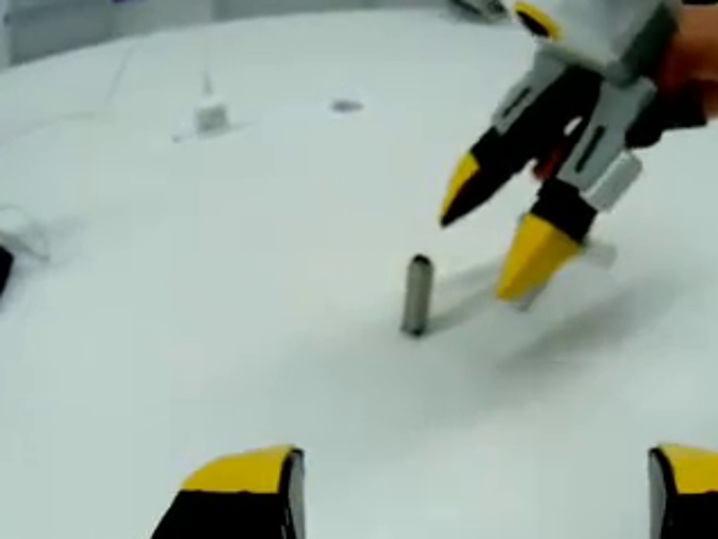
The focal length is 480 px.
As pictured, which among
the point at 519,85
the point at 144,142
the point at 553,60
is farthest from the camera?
the point at 144,142

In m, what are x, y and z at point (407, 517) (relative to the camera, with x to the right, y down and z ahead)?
(0.018, 0.121, 0.213)

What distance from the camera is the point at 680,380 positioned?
0.862 ft

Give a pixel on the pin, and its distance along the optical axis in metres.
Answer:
[419,294], 0.279 metres

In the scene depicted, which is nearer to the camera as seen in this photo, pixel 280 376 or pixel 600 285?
pixel 280 376

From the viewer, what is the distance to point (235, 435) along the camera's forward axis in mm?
247

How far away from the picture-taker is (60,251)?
0.355 m

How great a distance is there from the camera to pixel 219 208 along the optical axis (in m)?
0.404

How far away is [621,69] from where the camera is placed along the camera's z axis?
0.605ft

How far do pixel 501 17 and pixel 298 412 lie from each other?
110.4 cm

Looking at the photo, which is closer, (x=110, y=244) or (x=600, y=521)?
(x=600, y=521)

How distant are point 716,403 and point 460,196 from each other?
22.1 cm

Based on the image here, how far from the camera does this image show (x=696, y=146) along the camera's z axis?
1.847ft

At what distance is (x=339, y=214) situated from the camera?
40.1cm

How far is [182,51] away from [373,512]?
82.3 cm

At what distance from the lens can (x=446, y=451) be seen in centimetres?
24.0

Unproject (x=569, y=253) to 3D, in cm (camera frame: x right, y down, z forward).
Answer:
(10.3, -0.7, 22.1)

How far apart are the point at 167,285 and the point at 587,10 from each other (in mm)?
313
